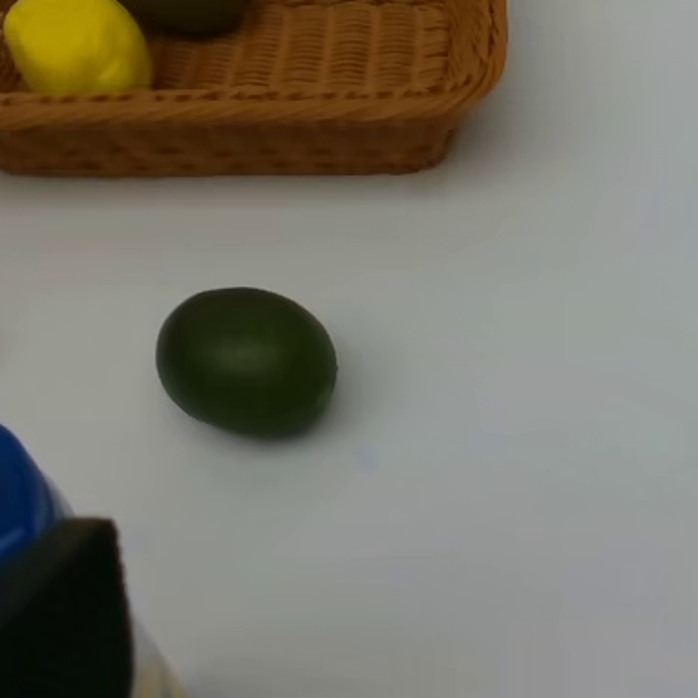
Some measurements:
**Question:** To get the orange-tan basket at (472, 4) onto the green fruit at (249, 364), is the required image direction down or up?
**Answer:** down

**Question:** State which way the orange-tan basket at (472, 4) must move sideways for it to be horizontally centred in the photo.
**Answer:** left

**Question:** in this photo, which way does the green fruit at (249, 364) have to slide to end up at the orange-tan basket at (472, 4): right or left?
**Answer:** right

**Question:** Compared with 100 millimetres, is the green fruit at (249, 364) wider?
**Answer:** no

